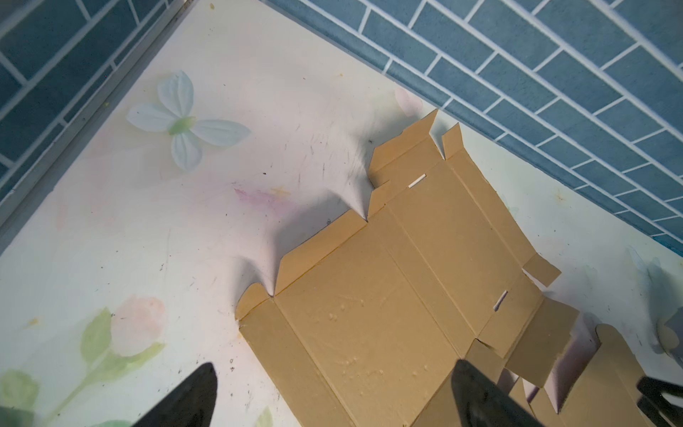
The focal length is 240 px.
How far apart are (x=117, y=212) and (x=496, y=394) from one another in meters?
0.306

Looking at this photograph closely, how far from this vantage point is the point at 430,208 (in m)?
0.348

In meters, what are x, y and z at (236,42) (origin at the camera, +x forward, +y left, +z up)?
(0.321, 0.128, 0.239)

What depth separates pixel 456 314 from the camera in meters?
0.314

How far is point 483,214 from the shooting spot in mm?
380

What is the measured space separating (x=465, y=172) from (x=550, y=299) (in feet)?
0.738

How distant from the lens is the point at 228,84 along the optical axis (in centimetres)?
30.1

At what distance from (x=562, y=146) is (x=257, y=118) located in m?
0.537

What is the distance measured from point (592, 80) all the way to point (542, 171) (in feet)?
0.597

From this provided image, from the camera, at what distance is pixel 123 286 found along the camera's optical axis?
21.5cm

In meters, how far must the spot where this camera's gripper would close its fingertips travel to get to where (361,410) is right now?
0.198

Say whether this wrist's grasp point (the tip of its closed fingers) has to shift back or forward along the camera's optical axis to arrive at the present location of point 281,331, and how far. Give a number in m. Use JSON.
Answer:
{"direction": "forward", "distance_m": 0.150}

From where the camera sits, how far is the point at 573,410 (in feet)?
1.093

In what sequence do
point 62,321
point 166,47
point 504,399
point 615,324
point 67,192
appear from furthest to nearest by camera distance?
1. point 615,324
2. point 166,47
3. point 67,192
4. point 62,321
5. point 504,399

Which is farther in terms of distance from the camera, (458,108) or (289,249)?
(458,108)

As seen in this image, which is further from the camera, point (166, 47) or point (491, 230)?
point (491, 230)

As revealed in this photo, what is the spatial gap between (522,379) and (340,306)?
27.1cm

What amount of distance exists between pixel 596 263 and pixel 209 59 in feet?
2.293

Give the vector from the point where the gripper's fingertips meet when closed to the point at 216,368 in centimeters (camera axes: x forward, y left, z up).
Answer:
(12.7, 10.6, -6.5)

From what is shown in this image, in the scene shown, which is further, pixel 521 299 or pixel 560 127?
pixel 560 127

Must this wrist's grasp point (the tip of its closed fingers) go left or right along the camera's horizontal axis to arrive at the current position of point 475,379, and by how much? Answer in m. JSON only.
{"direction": "right", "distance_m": 0.048}

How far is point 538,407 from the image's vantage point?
12.39 inches

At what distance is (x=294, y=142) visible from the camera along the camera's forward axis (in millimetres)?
307

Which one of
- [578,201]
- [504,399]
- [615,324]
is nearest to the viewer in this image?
[504,399]

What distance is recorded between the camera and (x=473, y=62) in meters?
0.370

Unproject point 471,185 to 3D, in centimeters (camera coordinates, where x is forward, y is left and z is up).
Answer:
(38.6, -22.5, 7.2)

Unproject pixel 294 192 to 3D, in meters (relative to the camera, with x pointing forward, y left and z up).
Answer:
(0.289, 0.046, 0.045)
